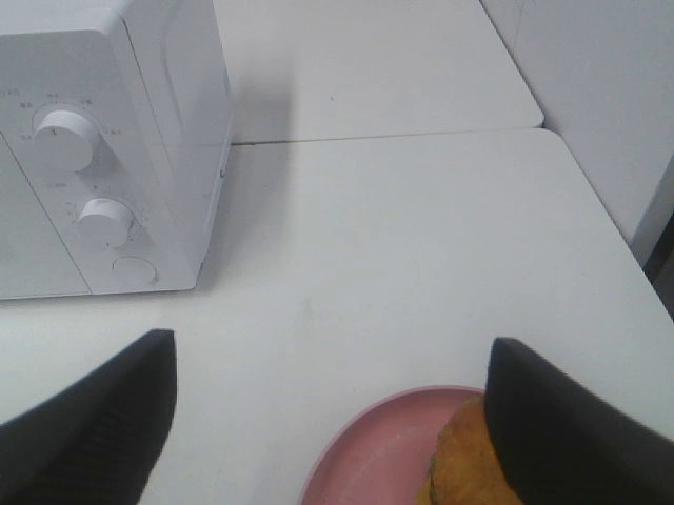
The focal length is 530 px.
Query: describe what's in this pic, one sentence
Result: A gripper's dark fingers reach over a white surface toward a pink dish holding a brownish-orange item, with a white box-like unit with dials at the upper left.
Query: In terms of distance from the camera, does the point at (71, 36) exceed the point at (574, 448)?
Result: Yes
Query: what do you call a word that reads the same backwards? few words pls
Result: a palindrome
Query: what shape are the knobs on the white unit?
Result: They're round, like short cylinders.
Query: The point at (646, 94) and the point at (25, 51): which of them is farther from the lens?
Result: The farther one is the point at (646, 94).
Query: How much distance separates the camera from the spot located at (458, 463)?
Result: I'd estimate 28.3 cm.
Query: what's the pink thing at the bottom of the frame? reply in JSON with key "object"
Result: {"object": "plate"}
